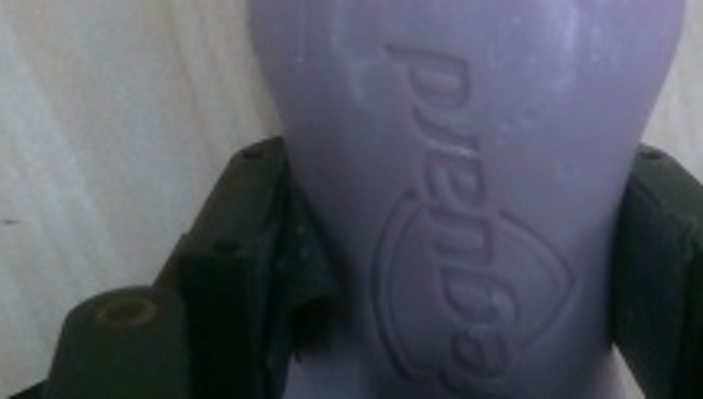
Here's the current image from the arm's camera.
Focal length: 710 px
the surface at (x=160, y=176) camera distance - 11.1 cm
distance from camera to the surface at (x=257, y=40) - 7.6 cm
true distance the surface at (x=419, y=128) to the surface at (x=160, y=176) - 5.5 cm
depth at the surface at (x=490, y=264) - 7.4 cm
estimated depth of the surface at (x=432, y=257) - 7.4 cm
